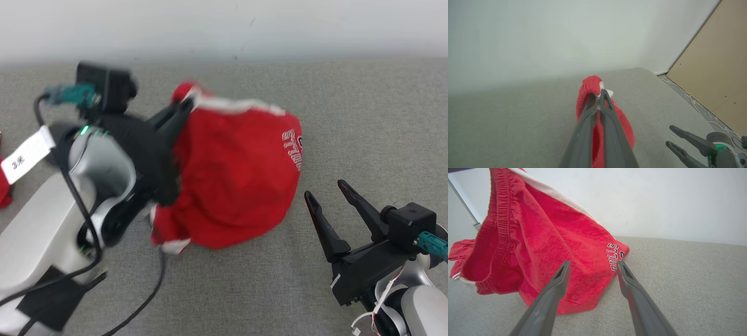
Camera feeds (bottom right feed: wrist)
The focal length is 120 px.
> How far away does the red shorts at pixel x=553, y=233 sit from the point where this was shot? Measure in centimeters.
Somewhere near 15.7 centimeters.
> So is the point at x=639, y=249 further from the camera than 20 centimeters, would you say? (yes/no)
yes
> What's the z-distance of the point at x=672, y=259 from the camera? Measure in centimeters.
Estimated at 28.0 centimeters.
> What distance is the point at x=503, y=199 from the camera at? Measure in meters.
0.129 meters or so.
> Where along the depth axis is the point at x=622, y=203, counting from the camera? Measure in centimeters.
It's roughly 47.3 centimeters from the lens.
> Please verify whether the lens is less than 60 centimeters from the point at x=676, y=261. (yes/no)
yes
